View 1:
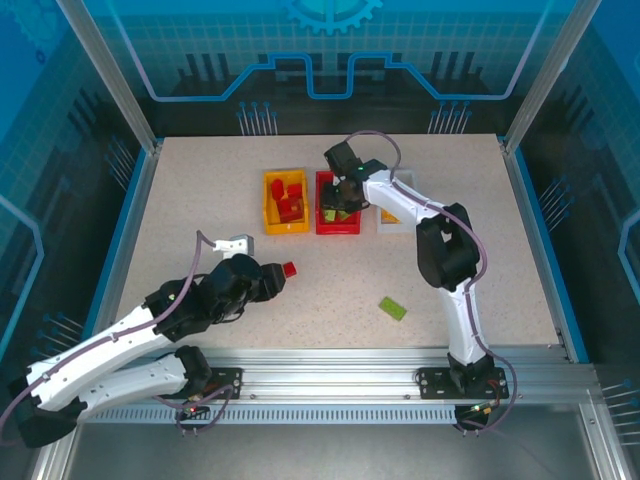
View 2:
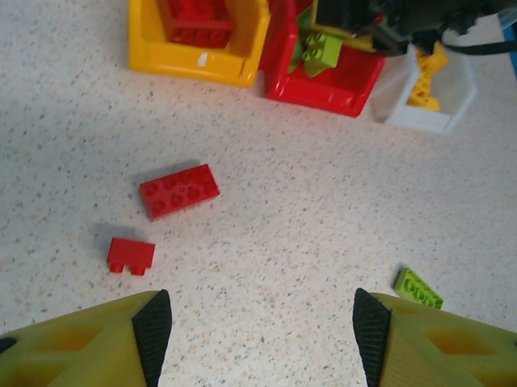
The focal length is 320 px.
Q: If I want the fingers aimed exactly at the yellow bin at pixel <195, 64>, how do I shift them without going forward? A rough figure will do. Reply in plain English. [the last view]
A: Roughly 65 millimetres left and 47 millimetres up.
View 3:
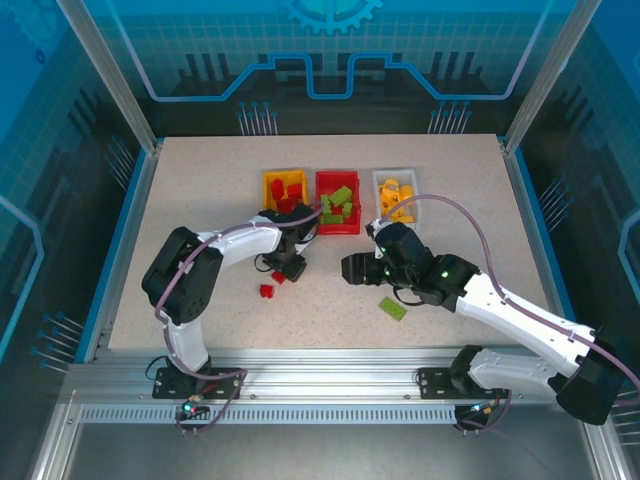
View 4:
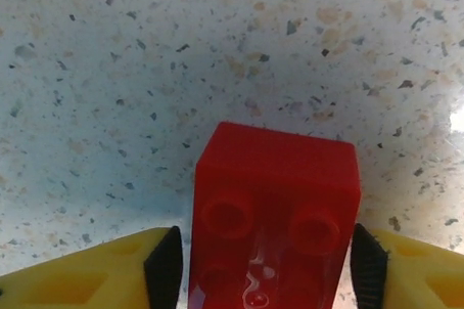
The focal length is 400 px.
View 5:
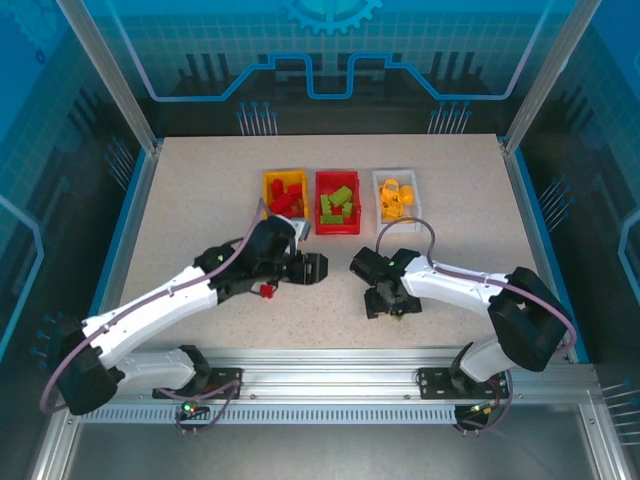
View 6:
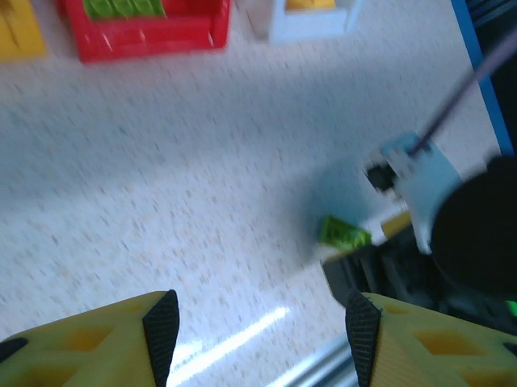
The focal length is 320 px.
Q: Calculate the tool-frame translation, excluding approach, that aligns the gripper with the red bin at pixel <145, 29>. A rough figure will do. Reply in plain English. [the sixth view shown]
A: About 89 millimetres left and 76 millimetres up.
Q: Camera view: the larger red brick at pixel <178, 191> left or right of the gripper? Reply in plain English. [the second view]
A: Left.
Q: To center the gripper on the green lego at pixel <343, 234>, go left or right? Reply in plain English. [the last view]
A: The answer is right.
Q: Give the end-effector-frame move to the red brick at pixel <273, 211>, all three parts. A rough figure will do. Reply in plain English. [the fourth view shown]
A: Go 1 millimetre right, 19 millimetres up and 9 millimetres back.
